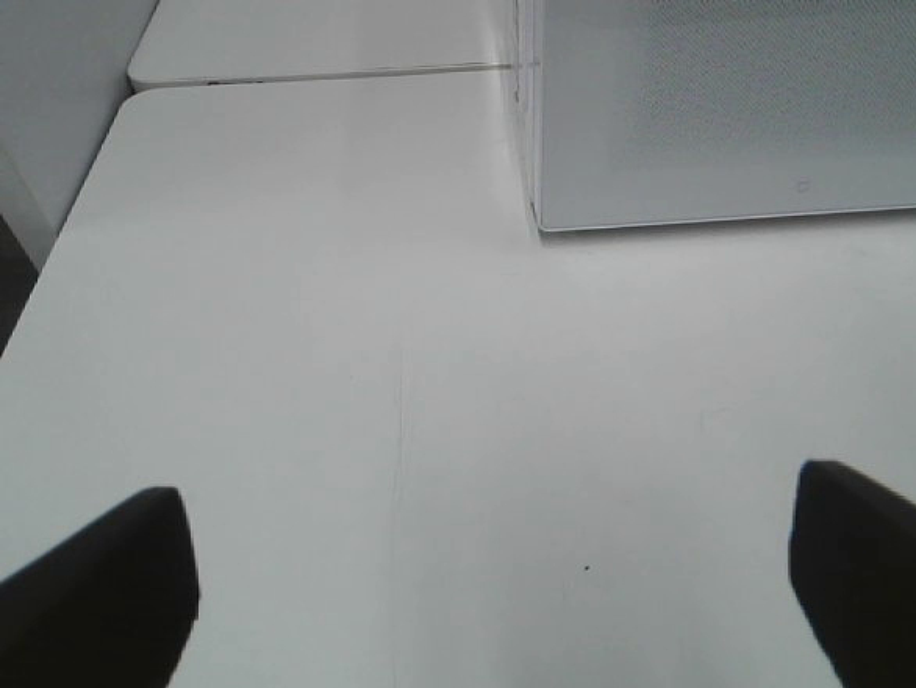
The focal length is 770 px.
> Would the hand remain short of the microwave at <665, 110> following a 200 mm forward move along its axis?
Yes.
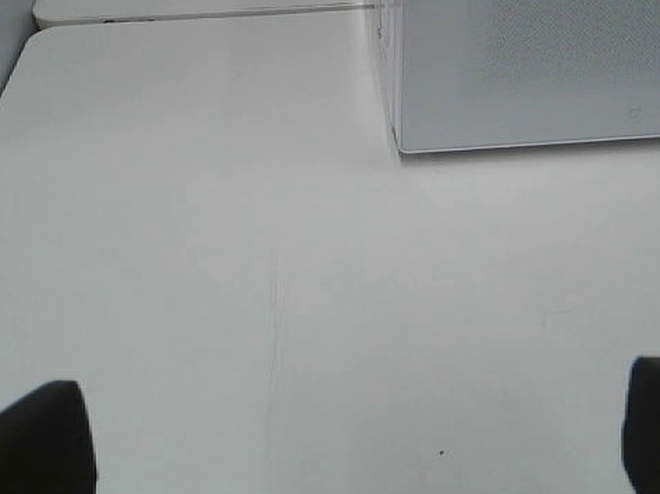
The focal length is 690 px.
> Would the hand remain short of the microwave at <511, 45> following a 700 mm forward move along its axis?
No.
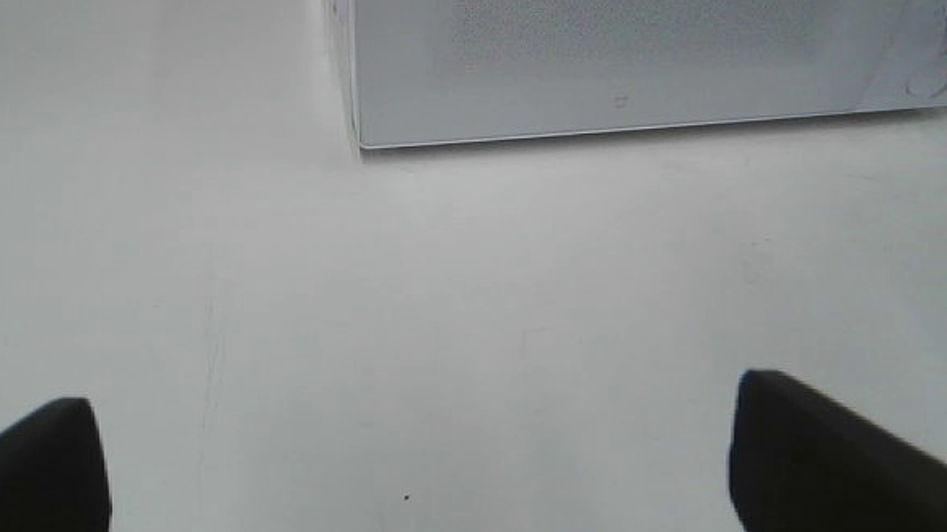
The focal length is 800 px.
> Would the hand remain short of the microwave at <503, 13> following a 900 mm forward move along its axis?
No.
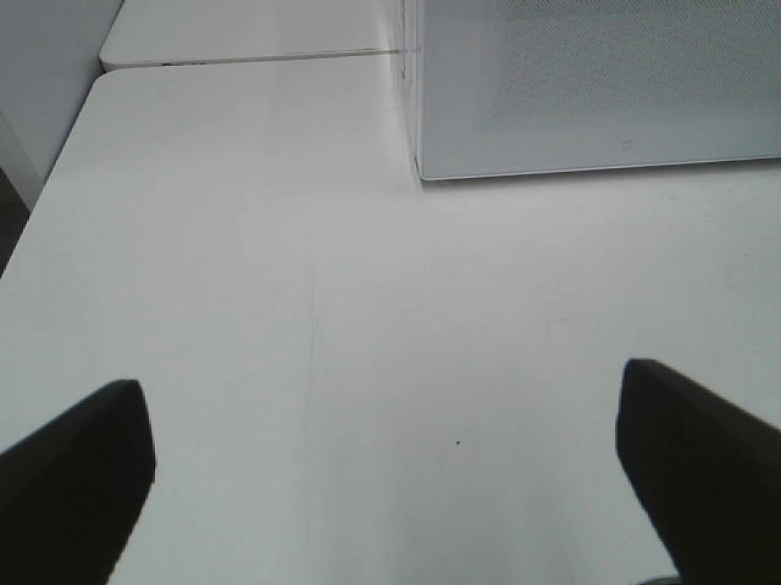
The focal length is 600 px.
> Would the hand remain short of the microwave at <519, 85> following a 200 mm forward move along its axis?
Yes.
